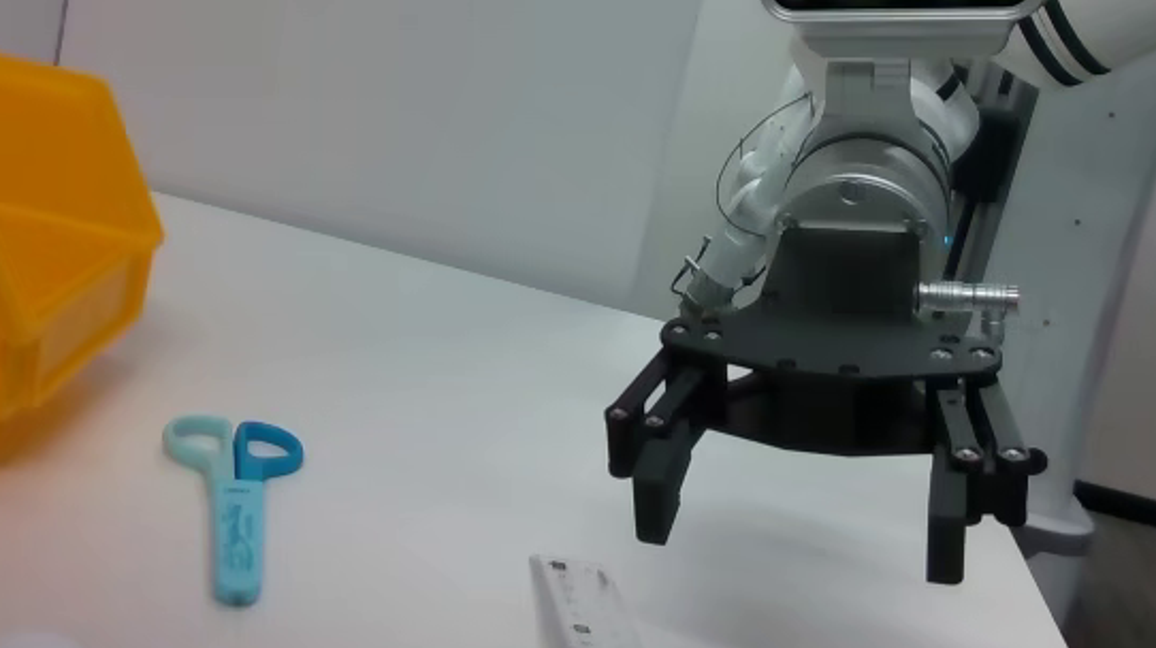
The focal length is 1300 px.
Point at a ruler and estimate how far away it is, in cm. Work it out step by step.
Location: (589, 638)
Edges: (541, 625), (627, 613)
Span in pixels = sqrt((627 - 541)**2 + (625 - 613)**2) = 87 px
Actual span ~ 3.0 cm
Distance = focal length * actual span / span in pixels = 1300 * 3.0 / 87 = 44.8 cm
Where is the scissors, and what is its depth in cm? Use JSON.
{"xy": [233, 476], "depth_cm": 47.6}
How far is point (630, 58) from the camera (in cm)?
83.0
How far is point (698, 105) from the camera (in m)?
2.520
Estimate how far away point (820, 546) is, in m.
0.543
